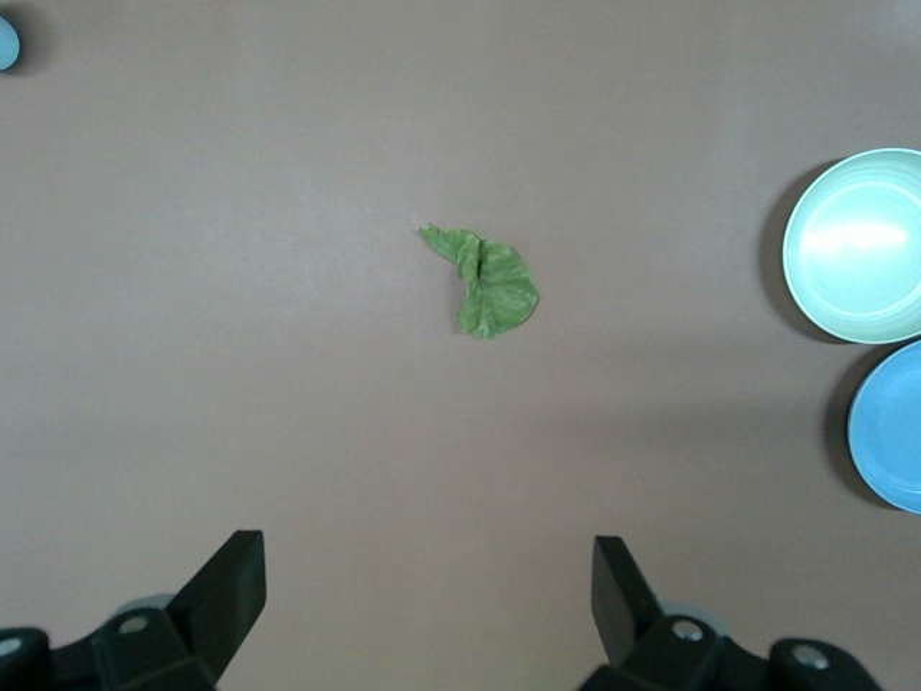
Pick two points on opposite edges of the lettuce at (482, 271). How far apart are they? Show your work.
Actual size: about 12.0 cm
Edge pixels: (464, 230), (508, 330)
Apparent size = sqrt((508 - 464)^2 + (330 - 230)^2) = 109 px
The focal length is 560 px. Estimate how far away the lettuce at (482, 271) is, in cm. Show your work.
Distance from the camera = focal length * actual size / apparent size = 560 * 12.0 / 109 = 61.7 cm
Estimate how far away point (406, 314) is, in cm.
63.1
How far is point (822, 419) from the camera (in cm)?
61.8
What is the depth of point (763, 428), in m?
0.623
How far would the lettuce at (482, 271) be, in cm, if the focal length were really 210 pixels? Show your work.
Distance from the camera = focal length * actual size / apparent size = 210 * 12.0 / 109 = 23.1 cm
